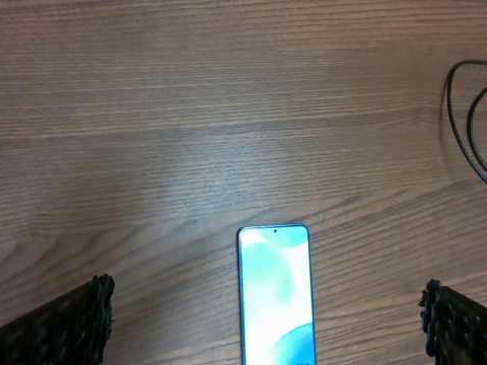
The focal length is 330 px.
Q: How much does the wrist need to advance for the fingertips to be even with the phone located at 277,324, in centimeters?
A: ~16.2 centimeters
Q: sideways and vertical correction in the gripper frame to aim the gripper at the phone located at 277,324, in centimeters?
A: right 0.7 centimeters, down 19.9 centimeters
